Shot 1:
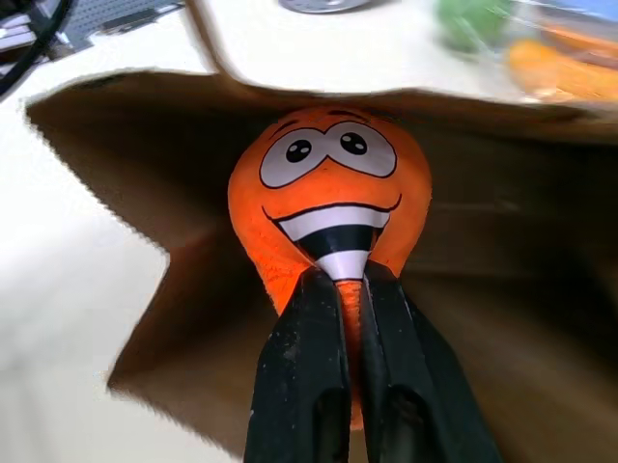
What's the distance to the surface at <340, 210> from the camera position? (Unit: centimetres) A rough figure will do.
9cm
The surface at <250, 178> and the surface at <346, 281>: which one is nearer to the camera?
the surface at <346, 281>
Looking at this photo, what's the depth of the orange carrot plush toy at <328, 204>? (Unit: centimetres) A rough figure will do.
9cm
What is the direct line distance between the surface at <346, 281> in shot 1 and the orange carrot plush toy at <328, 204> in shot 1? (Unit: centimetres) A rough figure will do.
2cm
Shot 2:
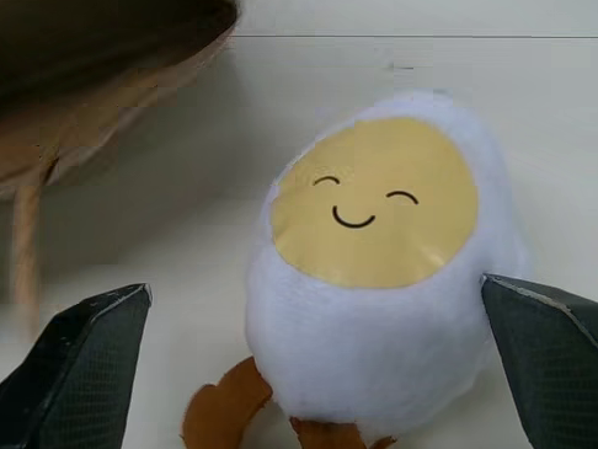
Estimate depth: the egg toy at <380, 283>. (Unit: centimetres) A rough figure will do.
10cm
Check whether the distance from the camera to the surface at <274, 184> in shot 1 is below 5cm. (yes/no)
no
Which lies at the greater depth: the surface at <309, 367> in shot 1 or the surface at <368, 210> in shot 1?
the surface at <368, 210> in shot 1
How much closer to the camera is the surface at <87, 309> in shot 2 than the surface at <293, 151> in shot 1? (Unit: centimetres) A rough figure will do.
3cm
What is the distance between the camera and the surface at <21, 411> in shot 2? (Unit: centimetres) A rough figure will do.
6cm
